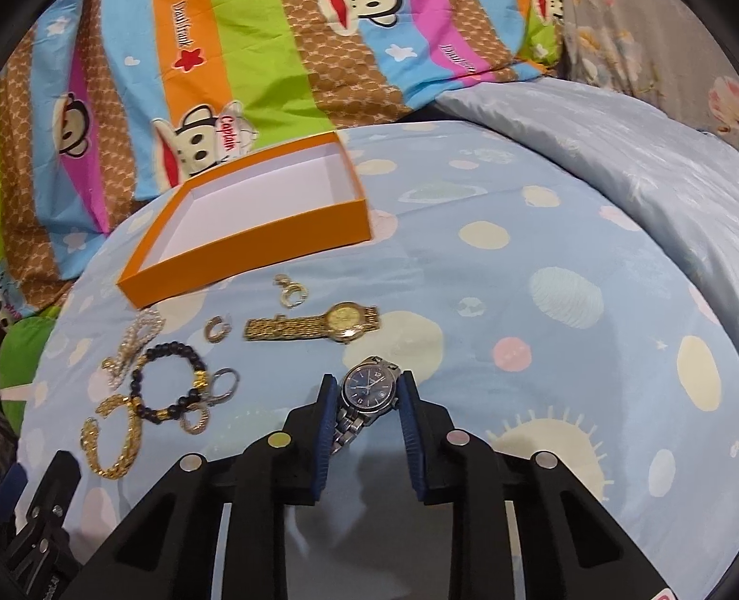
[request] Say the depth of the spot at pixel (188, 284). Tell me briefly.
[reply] That's 19.5 centimeters.
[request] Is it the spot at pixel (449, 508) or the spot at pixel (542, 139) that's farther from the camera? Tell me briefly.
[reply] That would be the spot at pixel (542, 139).
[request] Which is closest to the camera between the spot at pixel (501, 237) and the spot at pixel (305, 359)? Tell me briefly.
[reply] The spot at pixel (305, 359) is the nearer one.
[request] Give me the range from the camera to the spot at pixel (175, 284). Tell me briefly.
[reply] Close to 19.2 centimeters.
